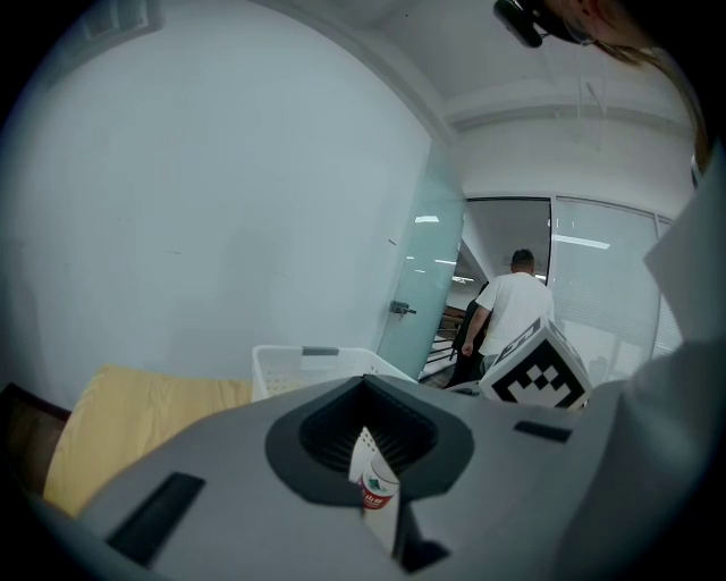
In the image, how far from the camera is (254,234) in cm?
60.5

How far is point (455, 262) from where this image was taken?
63.84 inches

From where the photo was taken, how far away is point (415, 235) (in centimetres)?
114.6

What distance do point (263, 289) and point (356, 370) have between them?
0.538m

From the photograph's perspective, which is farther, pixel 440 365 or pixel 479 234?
pixel 440 365

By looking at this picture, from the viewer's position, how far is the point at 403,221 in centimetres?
114.2

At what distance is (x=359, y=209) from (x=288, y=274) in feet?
1.686

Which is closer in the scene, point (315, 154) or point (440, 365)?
point (315, 154)

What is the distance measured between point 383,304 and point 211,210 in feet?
3.542

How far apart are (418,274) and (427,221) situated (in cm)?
40.9

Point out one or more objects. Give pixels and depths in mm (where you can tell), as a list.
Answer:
- white basket (298, 371): 295 mm
- wooden table (124, 414)
- small white red-labelled container (376, 490)

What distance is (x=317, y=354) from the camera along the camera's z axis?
1.029 feet

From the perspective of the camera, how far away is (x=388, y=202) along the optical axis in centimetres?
101.7

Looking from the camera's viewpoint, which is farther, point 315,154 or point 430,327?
point 430,327

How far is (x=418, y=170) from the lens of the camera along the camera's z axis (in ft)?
3.723

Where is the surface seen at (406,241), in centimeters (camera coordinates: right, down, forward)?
(32.4, -35.9, 120.8)

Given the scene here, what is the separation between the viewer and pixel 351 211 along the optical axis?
86.6 centimetres

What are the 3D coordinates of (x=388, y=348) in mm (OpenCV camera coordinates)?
(184, 416, 1163)
